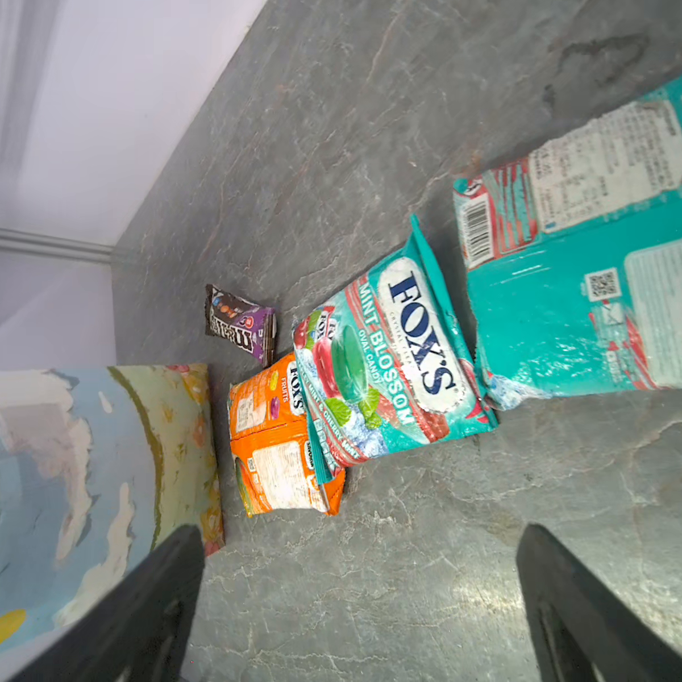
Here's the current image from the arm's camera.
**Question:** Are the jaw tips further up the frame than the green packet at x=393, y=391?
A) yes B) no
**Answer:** B

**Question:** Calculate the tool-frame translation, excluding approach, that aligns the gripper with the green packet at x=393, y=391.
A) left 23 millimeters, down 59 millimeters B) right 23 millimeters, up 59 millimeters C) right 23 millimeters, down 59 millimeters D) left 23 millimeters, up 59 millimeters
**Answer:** C

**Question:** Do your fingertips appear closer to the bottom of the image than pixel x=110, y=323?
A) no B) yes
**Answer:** B

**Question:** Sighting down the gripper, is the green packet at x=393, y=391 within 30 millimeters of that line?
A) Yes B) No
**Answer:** B

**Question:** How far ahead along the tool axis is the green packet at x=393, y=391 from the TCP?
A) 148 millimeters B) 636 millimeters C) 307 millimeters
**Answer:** A

